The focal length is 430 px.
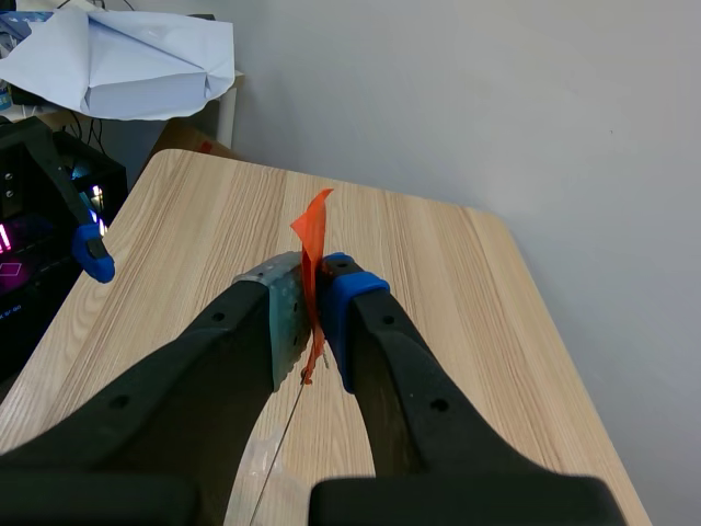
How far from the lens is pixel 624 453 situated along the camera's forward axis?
867mm

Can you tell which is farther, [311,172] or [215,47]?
[311,172]

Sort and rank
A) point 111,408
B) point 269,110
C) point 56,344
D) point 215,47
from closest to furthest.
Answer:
point 111,408, point 56,344, point 215,47, point 269,110

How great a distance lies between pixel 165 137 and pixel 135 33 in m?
0.31

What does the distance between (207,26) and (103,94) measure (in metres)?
0.25

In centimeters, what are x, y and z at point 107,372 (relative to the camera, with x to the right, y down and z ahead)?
(-22.8, 10.2, 38.9)

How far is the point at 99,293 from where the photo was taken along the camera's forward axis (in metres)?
0.45

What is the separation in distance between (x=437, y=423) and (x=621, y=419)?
970 mm

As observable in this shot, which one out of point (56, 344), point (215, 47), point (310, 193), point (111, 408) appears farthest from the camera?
point (215, 47)

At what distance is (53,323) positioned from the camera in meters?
0.41

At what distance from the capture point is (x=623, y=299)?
722mm

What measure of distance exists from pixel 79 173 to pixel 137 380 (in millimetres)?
1062

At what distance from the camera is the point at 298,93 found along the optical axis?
87.6 cm

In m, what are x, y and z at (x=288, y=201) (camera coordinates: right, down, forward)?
(-0.103, -0.090, 0.650)

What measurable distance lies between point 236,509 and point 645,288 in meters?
0.69

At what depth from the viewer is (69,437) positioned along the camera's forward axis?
0.06 m

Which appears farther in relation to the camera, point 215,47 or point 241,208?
point 215,47

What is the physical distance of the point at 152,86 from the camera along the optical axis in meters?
0.70

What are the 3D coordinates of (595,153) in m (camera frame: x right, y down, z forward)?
(0.360, -0.161, 0.641)

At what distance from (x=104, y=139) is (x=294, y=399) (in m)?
0.98

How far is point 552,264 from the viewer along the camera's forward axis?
0.76m

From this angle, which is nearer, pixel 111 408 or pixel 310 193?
pixel 111 408

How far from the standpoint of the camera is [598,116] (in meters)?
0.61
